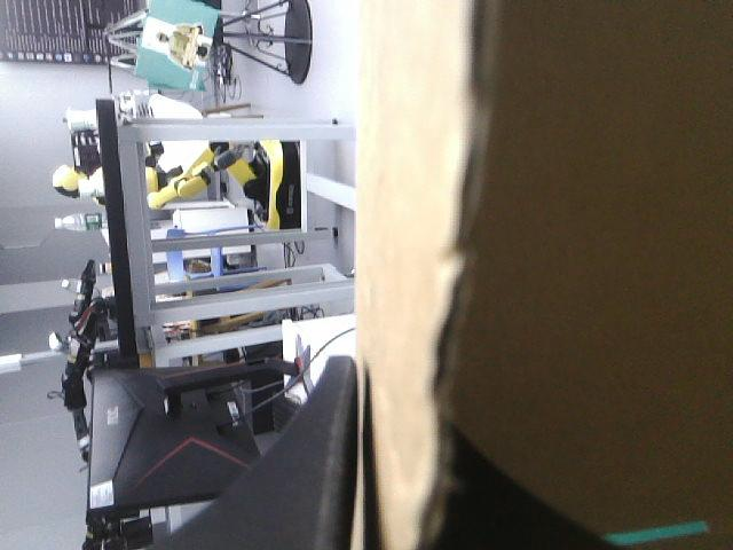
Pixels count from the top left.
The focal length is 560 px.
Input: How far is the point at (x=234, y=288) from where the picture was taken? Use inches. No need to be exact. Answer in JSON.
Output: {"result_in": 117}
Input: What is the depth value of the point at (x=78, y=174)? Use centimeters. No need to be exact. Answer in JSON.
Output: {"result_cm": 340}
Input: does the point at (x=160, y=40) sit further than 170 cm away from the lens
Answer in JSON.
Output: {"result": true}
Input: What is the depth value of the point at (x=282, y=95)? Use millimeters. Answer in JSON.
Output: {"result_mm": 3814}
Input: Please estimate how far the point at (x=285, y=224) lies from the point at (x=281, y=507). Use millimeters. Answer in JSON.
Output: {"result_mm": 3562}
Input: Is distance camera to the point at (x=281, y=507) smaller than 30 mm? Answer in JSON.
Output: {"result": false}
